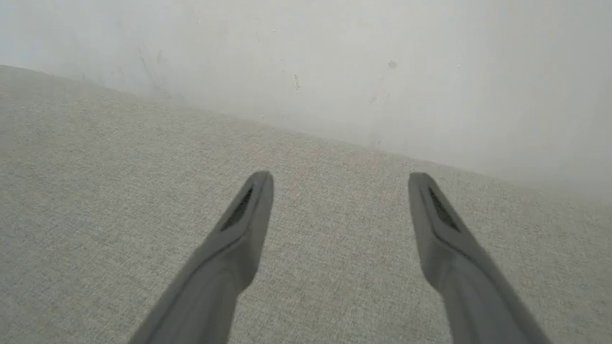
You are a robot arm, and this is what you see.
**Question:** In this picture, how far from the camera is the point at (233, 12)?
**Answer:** 44.7 centimeters from the camera.

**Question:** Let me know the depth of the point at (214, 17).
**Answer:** Maybe 46.3 centimeters.

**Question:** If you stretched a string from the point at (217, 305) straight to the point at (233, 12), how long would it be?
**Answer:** I'd say 44.2 centimeters.

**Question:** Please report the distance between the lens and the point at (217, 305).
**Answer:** Roughly 7.7 centimeters from the viewpoint.

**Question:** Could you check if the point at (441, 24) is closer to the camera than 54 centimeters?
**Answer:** yes

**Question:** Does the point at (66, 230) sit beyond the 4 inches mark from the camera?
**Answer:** yes

